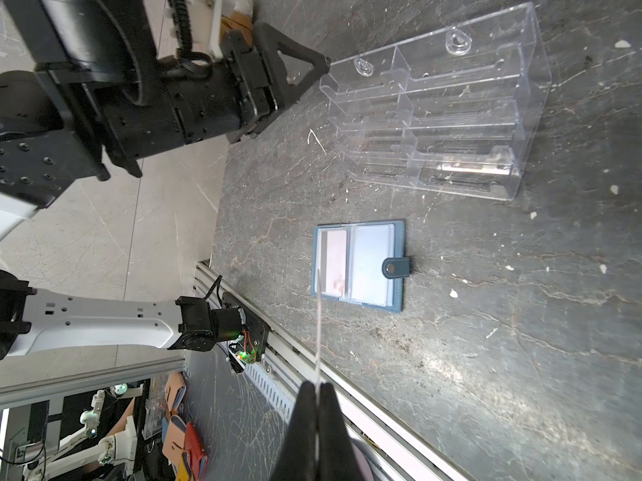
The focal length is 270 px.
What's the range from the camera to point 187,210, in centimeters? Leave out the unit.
77

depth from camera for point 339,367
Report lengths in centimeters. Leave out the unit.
38

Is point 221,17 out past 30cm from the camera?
Yep

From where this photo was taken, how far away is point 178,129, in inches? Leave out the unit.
9

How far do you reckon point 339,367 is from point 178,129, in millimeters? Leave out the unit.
335

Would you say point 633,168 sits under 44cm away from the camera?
Yep

